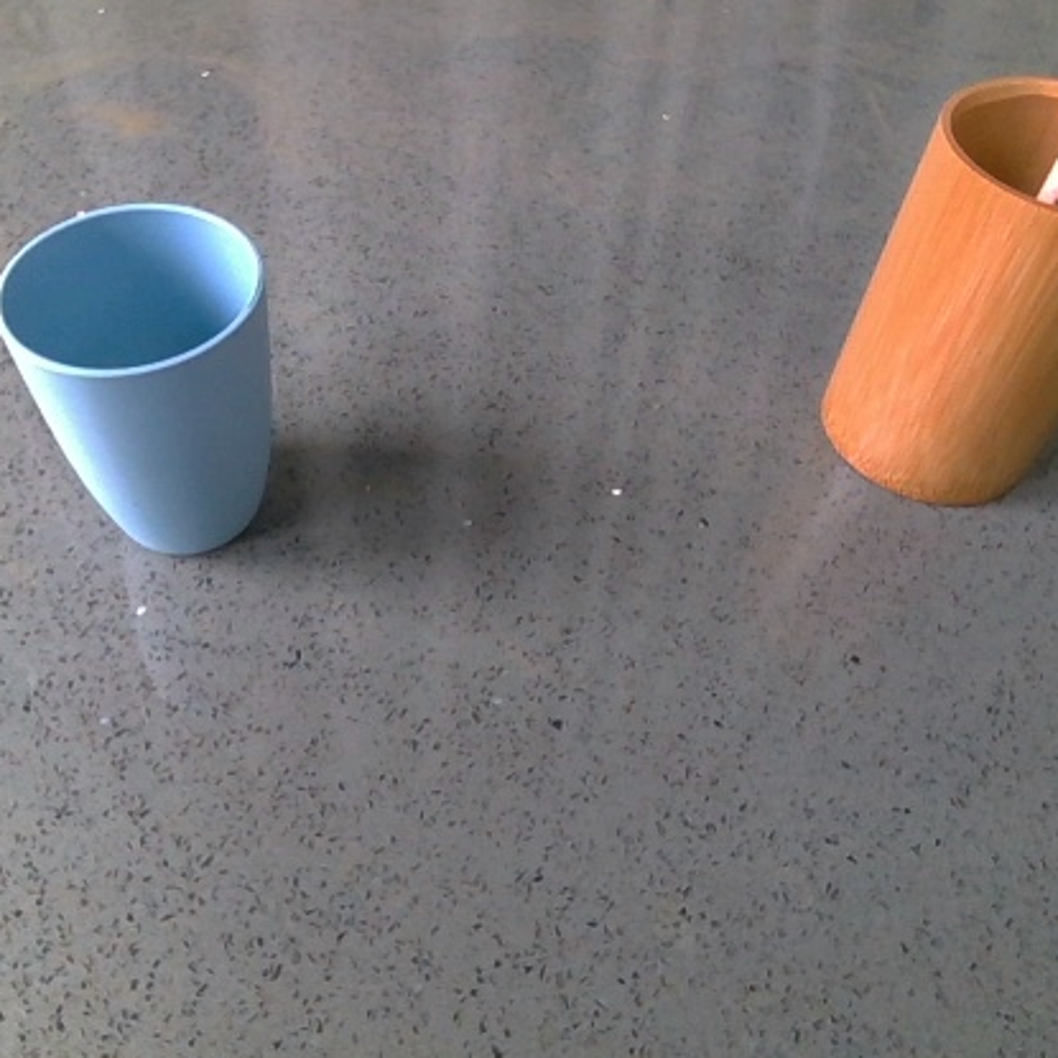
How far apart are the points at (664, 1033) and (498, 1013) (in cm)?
4.5
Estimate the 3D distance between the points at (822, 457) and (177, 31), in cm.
46.4
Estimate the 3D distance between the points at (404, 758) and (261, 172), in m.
0.330
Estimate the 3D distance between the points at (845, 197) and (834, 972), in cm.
38.3
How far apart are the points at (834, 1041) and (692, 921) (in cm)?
4.5
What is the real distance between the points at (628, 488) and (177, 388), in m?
0.186
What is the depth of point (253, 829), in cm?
30.2
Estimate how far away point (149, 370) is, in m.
0.279
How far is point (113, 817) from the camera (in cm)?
30.3
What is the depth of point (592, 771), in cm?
31.5
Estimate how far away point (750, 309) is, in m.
0.459
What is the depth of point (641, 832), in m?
0.303
